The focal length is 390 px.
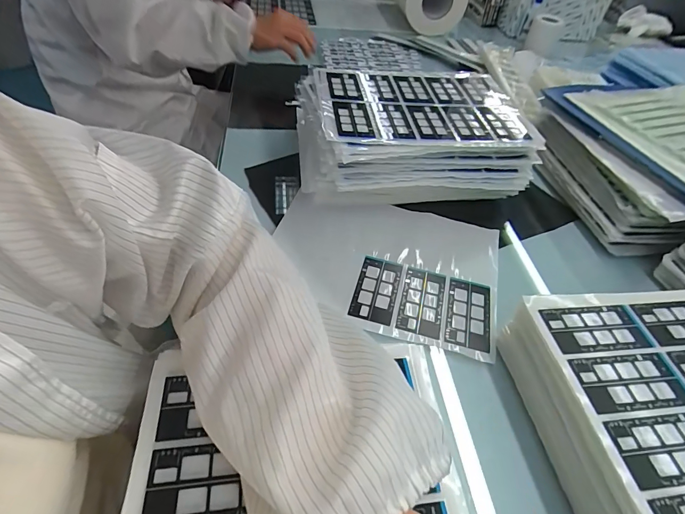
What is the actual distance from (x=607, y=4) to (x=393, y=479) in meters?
1.291

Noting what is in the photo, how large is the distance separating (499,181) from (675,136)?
9.81 inches

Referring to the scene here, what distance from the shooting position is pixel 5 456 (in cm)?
20.5

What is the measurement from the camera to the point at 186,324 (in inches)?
10.14

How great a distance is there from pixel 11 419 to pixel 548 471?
0.380m

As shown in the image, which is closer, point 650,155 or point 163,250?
point 163,250

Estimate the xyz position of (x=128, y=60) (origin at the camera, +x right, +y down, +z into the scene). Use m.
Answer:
(-0.381, -0.349, 0.702)

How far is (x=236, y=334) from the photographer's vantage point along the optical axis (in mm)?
251

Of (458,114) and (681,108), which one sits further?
(681,108)

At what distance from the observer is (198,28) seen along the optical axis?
0.714 meters

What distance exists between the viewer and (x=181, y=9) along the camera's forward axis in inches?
28.78

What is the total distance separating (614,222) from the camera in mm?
491

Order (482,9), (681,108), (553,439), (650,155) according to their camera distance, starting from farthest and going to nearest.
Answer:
(482,9)
(681,108)
(650,155)
(553,439)

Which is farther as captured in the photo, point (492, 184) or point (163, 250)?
point (492, 184)

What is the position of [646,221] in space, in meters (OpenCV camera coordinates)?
(0.368, -0.043, 0.478)

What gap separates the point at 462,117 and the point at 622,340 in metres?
0.328

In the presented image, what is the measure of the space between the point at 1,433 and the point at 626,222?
0.605m

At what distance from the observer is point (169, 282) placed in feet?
0.957

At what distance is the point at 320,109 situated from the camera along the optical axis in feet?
1.657

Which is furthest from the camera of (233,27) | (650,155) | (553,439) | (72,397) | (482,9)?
(482,9)

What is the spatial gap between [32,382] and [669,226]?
24.77 inches

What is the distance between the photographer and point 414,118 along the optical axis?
1.686ft

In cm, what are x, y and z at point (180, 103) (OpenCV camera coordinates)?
(-40.5, -38.4, 98.6)
